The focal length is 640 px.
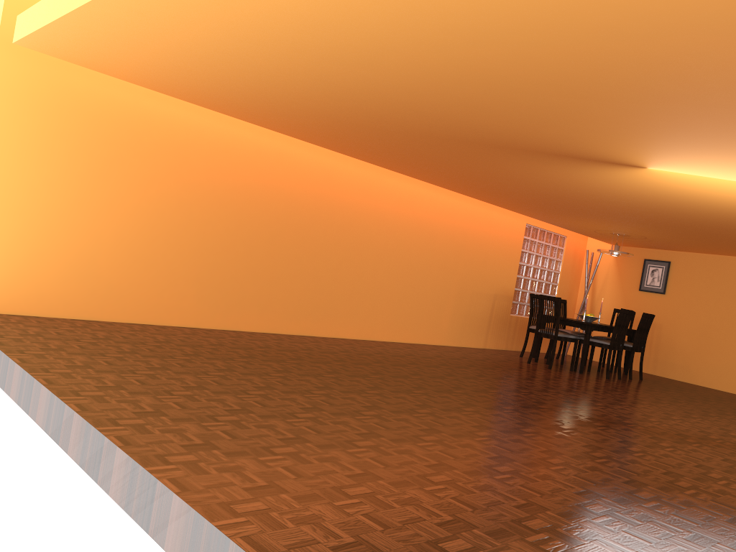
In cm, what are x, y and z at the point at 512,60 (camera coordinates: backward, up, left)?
(-272, 92, -62)

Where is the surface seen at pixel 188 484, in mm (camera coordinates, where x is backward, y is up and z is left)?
(-1900, -623, 535)

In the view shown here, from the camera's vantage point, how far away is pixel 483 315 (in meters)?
8.10

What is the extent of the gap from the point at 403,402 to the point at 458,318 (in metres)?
4.14

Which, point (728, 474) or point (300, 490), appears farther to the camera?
point (728, 474)

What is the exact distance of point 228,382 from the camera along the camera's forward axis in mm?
3452

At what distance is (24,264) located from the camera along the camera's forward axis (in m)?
4.45

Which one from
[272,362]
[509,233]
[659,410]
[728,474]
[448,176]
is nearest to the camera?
[728,474]

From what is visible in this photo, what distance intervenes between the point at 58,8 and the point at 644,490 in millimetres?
3611

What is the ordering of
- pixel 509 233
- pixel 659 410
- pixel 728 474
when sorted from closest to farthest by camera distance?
pixel 728 474 < pixel 659 410 < pixel 509 233

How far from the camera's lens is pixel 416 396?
4.00 m

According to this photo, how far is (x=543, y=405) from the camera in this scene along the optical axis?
4.51 metres

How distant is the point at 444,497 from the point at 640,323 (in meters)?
6.05

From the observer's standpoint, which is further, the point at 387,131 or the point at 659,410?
the point at 659,410

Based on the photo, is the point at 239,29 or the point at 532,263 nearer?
the point at 239,29

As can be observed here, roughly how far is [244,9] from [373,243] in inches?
161

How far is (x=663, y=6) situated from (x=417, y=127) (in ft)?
7.46

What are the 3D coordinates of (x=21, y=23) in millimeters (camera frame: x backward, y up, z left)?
(-3757, 1489, 2040)

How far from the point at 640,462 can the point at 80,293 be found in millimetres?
3899

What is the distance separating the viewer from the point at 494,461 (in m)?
2.76

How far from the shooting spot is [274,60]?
10.8 ft

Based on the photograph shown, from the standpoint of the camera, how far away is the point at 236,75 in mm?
3707

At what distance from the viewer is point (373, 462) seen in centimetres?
245
